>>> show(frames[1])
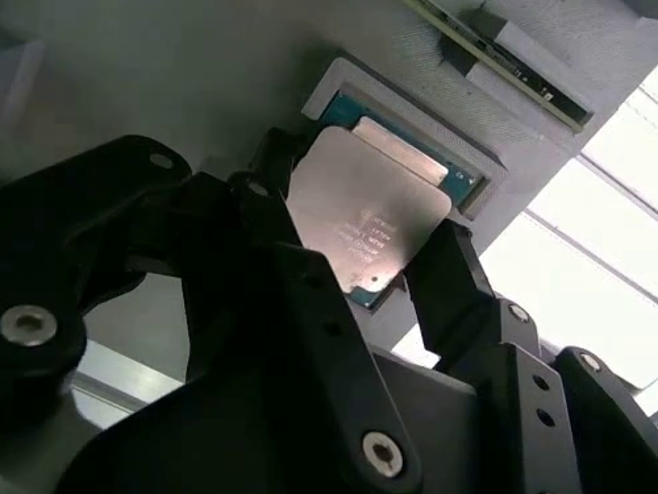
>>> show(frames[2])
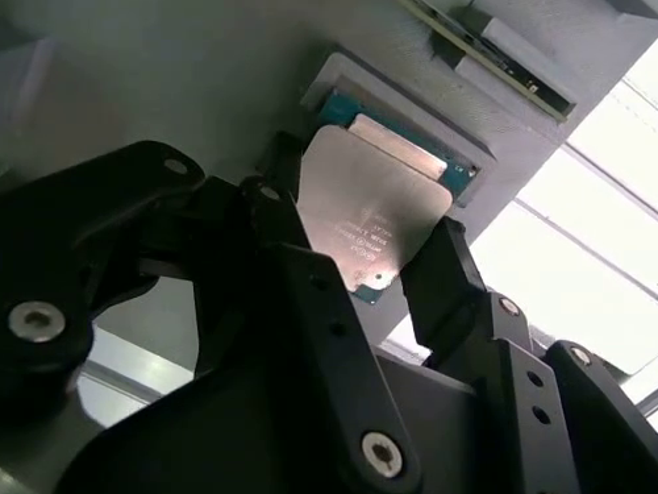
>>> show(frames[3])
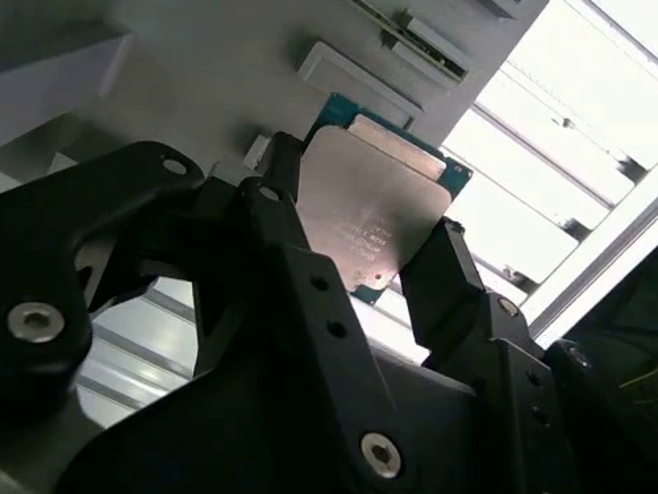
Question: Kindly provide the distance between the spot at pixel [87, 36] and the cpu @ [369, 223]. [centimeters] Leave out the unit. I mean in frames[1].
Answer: 9.1

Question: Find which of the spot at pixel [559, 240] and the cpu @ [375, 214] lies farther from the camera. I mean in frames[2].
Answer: spot at pixel [559, 240]

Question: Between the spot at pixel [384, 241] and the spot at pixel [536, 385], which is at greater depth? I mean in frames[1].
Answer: spot at pixel [384, 241]

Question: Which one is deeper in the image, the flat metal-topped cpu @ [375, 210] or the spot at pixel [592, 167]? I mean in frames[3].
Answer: spot at pixel [592, 167]

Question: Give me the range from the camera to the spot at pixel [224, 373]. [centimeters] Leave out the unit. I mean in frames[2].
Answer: 7.5

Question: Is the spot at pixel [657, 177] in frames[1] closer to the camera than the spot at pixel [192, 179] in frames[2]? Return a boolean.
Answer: false

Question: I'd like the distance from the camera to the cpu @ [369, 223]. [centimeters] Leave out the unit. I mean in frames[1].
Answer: 14.6

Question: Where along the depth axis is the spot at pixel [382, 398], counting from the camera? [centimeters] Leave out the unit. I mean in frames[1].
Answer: 7.1

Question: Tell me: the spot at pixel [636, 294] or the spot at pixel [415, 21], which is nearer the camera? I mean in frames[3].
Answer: spot at pixel [415, 21]

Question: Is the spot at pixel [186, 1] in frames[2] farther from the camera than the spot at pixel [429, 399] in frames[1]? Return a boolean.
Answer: true

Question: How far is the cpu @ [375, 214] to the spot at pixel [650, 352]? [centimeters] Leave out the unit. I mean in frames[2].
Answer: 14.1

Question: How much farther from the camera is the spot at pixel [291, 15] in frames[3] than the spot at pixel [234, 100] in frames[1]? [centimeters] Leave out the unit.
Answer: 7.2

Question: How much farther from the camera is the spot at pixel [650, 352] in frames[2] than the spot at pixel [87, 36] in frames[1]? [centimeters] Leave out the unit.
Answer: 7.2

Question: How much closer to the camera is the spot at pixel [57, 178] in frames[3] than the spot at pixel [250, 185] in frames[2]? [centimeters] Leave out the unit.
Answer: 2.7

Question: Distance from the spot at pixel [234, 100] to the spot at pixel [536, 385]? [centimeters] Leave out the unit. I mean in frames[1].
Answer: 10.4

